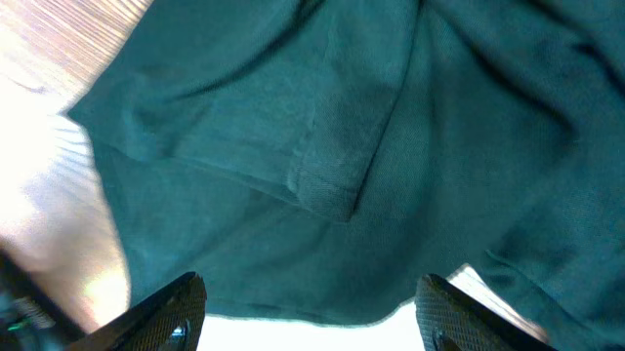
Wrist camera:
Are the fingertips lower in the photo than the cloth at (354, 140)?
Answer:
Yes.
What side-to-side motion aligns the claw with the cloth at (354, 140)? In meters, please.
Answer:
About 0.026 meters right, I think.
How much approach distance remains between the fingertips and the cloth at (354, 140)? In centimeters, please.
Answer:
Close to 10.7 centimeters.
